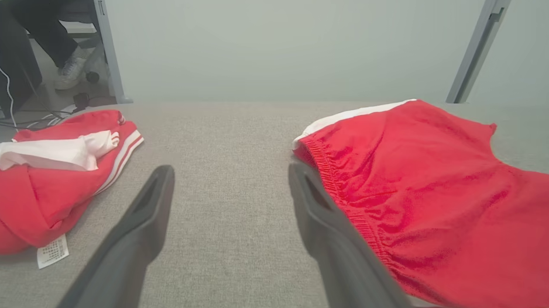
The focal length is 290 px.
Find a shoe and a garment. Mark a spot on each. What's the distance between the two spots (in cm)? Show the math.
Shoe: at (71, 71), depth ≈ 174.5 cm
Garment: at (484, 231), depth ≈ 26.3 cm
Gap across the image ≈ 138.4 cm
Depth gap = 174.5 - 26.3 = 148.2 cm
Total distance = √(gap across the image² + depth gap²) = √(138.4² + 148.2²) = 202.8 cm
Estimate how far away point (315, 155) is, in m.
0.321
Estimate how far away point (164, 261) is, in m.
0.251
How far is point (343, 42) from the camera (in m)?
0.764
